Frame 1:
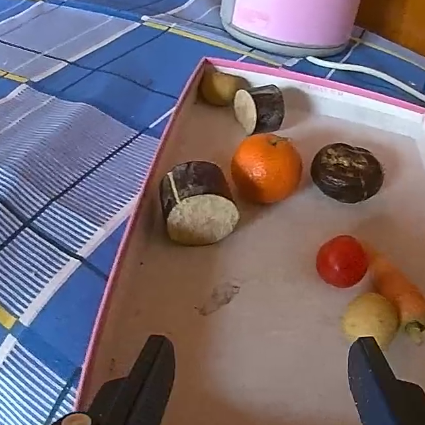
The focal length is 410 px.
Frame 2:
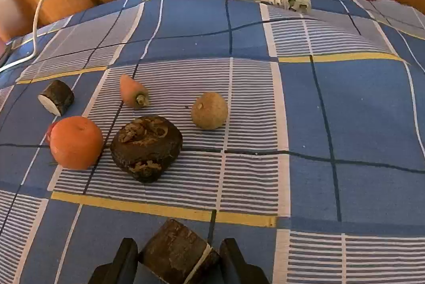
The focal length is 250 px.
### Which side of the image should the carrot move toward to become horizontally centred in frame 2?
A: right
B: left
A

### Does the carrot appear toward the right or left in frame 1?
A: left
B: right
B

